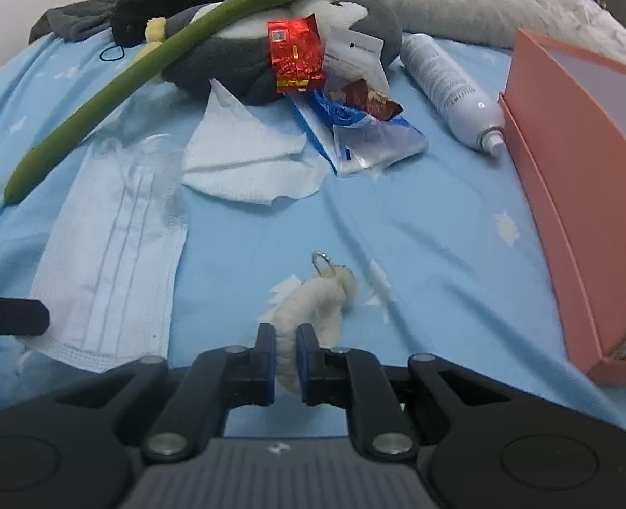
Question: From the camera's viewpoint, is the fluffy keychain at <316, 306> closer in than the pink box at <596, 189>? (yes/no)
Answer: yes

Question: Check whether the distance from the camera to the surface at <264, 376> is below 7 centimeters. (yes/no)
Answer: no

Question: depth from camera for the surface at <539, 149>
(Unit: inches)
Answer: 11.4 inches

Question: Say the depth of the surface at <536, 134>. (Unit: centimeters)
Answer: 29.6 centimeters

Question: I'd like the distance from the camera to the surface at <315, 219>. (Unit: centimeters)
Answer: 28.0 centimeters

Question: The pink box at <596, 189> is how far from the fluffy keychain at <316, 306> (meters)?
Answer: 0.196 meters

